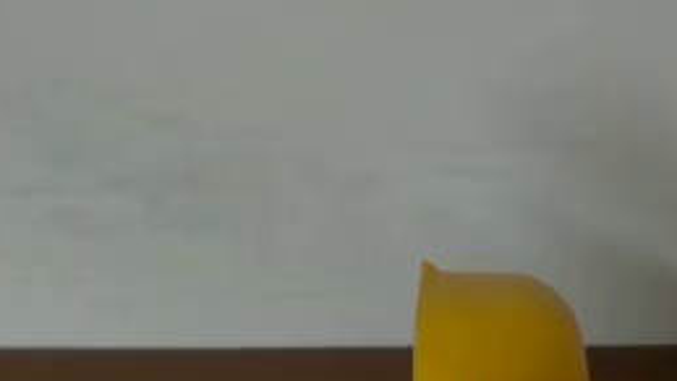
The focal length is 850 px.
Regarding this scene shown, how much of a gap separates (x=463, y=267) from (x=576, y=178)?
0.09 metres

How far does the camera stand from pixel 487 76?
0.37 m

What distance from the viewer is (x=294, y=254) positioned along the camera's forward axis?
462 millimetres

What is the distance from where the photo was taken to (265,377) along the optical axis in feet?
1.67

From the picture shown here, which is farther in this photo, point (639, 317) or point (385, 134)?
point (639, 317)

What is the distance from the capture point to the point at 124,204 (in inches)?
17.78

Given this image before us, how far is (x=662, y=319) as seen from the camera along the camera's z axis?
0.46 m

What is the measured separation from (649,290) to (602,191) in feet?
0.26

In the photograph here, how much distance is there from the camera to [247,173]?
16.74 inches

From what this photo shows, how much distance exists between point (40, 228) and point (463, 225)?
23.0 cm

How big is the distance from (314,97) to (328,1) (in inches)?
1.99

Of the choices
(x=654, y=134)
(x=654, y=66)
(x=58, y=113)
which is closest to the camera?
(x=654, y=66)

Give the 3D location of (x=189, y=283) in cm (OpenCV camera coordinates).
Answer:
(-8.4, 5.3, 49.1)

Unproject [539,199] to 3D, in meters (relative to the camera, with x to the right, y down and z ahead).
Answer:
(0.099, 0.004, 0.411)

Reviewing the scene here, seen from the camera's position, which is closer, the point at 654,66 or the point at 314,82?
the point at 654,66

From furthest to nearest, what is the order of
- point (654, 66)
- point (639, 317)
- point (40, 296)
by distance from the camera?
point (40, 296) > point (639, 317) > point (654, 66)

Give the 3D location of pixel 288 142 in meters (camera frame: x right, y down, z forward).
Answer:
(-0.023, -0.023, 0.407)

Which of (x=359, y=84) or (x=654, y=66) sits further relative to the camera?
(x=359, y=84)

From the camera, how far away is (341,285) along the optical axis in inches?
18.77

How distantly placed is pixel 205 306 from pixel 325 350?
3.03 inches

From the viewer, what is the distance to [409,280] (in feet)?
1.53

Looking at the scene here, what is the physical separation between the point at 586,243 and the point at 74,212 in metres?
0.27

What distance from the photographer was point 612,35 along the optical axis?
34.5cm
